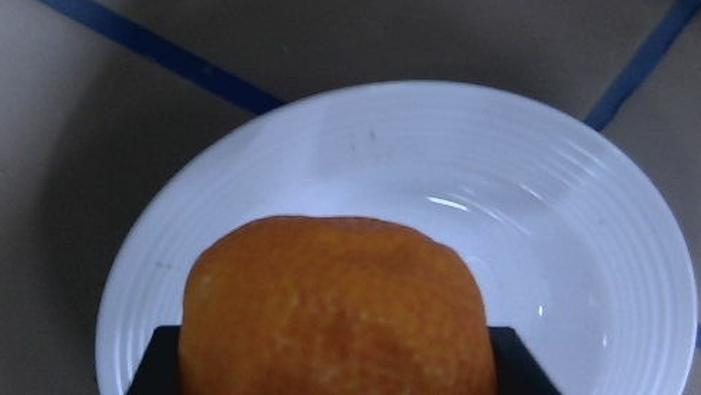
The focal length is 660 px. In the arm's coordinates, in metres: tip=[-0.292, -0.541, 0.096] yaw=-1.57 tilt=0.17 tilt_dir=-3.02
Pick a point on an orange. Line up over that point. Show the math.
Orange: at (337, 338)
Going straight down, the gripper lands at: (308, 217)
Error right in the picture ≈ -0.001 m
Error up in the picture ≈ 0.027 m, after correcting for the viewing angle (in raw pixels, the point is below the landing spot)
Picture right, in the arm's axes = (cos(yaw), sin(yaw)) = (cos(-1.57), sin(-1.57)) = (0.001, -1.000)
Picture up, in the arm's axes = (-sin(yaw), cos(yaw)) = (1.000, 0.001)
Move = error right · picture right + error up · picture up = -0.001 · (0.001, -1.000) + 0.027 · (1.000, 0.001) = (0.027, 0.001) m
Goal = tip + move = (-0.292, -0.541) + (0.027, 0.001) = (-0.265, -0.540) m
Distance to move = √(0.027² + 0.001²) = 0.027 m
Already lined up (within 0.02 m)? 0.027 ≥ 0.02, so no
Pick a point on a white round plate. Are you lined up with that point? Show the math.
White round plate: at (569, 242)
Going straight down, the gripper lands at: (308, 217)
Error right in the picture ≈ 0.095 m
Error up in the picture ≈ -0.011 m
Picture right, in the arm's axes = (cos(yaw), sin(yaw)) = (cos(-1.57), sin(-1.57)) = (0.001, -1.000)
Picture up, in the arm's axes = (-sin(yaw), cos(yaw)) = (1.000, 0.001)
Move = error right · picture right + error up · picture up = 0.095 · (0.001, -1.000) + (-0.011) · (1.000, 0.001) = (-0.011, -0.095) m
Goal = tip + move = (-0.292, -0.541) + (-0.011, -0.095) = (-0.303, -0.636) m
Distance to move = √((-0.011)² + (-0.095)²) = 0.096 m
Lined up (within 0.02 m)? 0.096 ≥ 0.02, so no
